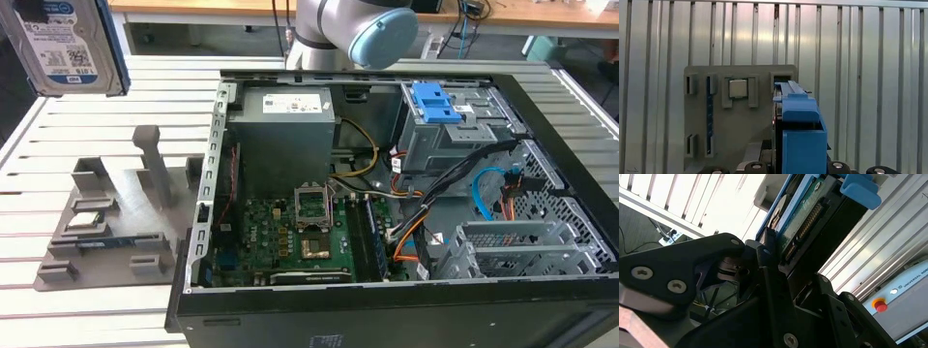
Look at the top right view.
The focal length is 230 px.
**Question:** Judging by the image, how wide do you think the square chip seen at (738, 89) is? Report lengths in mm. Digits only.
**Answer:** 33

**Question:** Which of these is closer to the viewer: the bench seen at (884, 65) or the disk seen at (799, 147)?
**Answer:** disk

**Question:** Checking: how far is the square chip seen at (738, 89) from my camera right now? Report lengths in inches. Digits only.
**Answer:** 16

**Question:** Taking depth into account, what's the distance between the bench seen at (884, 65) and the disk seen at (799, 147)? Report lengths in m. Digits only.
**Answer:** 0.38

